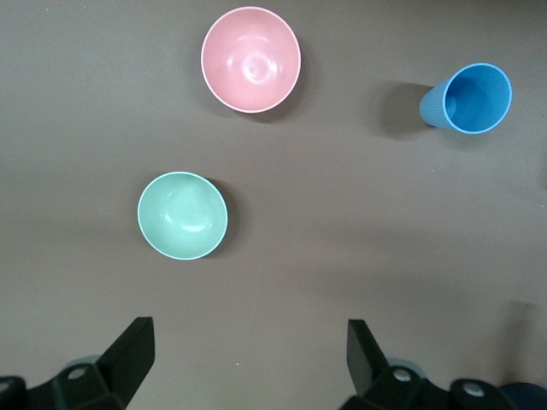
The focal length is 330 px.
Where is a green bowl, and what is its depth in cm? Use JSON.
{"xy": [181, 211], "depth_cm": 53.7}
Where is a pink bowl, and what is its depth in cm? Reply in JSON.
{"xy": [249, 50], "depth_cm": 47.7}
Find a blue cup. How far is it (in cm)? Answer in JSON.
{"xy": [470, 102], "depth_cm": 46.2}
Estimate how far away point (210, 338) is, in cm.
58.7
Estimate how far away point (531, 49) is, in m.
0.480
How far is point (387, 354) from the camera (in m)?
0.583
